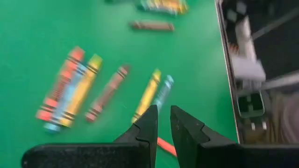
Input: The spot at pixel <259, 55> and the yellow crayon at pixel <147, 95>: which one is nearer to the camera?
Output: Looks like the yellow crayon at pixel <147, 95>.
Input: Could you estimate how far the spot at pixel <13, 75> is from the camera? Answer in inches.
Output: Maybe 5.9 in.
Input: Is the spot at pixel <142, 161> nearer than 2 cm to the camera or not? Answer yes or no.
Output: no
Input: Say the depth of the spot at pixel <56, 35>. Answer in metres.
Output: 0.184 m or so.
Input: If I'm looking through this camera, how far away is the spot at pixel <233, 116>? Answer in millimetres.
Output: 282 mm.
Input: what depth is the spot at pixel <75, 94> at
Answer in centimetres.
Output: Around 16.5 cm.
